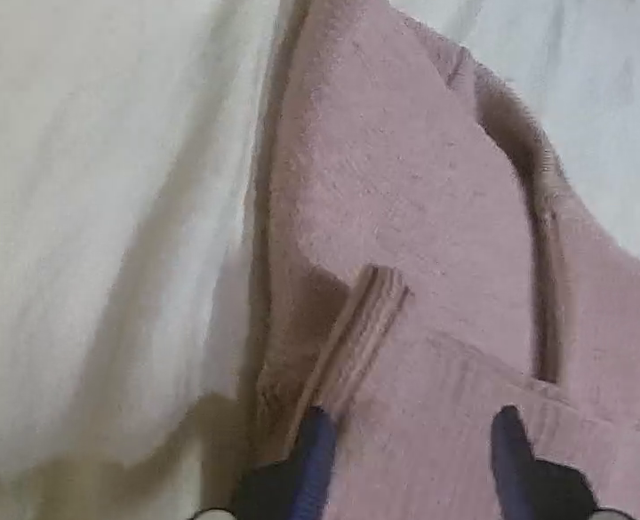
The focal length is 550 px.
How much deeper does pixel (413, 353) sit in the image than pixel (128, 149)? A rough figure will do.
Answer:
Roughly 46 mm
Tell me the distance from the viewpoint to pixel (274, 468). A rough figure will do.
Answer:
Roughly 93 mm
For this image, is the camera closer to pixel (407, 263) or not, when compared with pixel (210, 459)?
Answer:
No
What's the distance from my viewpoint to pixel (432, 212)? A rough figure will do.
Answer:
Roughly 200 mm
